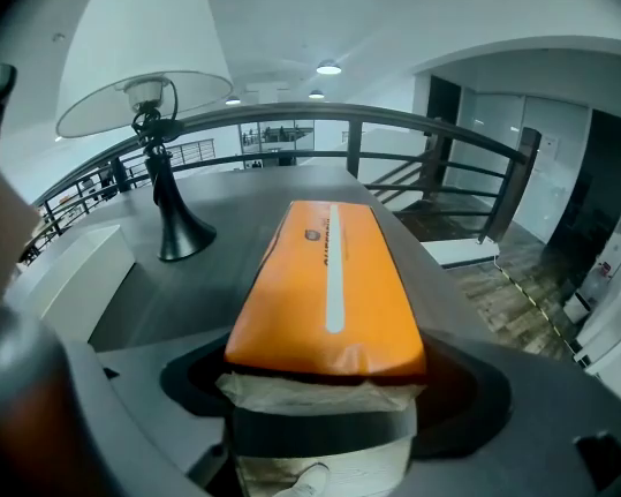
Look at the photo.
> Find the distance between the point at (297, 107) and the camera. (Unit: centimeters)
68.0 cm.
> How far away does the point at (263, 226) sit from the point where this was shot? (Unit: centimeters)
27.7 cm.
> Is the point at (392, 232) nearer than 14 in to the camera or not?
Yes.
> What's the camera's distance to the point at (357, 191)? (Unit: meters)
0.406 m.
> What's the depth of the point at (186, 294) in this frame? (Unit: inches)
6.6 in.
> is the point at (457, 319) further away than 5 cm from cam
Yes.
